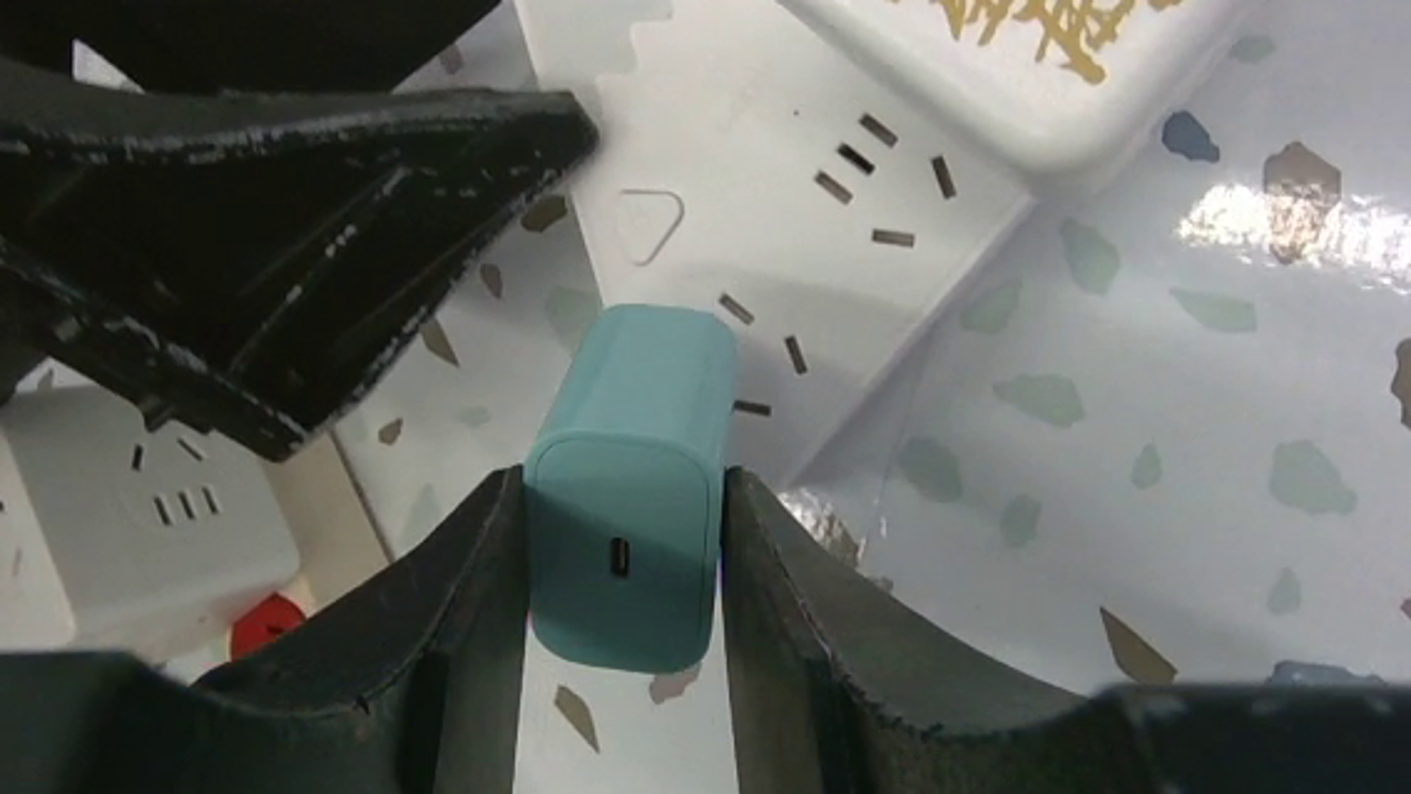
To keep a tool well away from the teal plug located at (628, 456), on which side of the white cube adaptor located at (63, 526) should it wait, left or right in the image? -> left
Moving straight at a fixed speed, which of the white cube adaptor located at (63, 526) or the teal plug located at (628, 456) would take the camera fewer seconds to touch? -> the teal plug
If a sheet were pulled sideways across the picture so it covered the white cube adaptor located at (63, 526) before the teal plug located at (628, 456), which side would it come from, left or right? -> left
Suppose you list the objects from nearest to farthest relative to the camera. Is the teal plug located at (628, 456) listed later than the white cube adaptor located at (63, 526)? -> no
